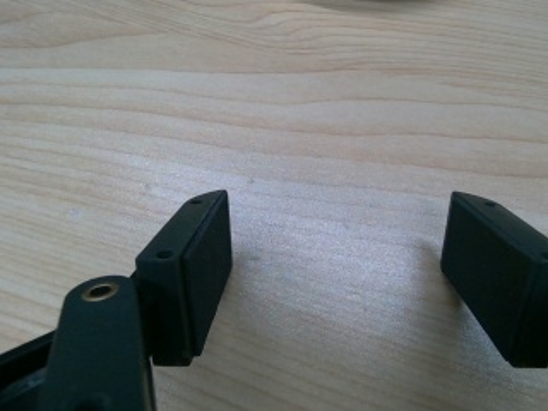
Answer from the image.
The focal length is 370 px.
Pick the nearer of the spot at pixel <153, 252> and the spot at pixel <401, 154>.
the spot at pixel <153, 252>
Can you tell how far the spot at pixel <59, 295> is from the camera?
11.0 centimeters
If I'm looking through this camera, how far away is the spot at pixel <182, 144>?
13.1 centimeters
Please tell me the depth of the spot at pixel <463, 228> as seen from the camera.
8.1 centimeters
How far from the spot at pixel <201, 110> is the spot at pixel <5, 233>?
7.2 centimeters
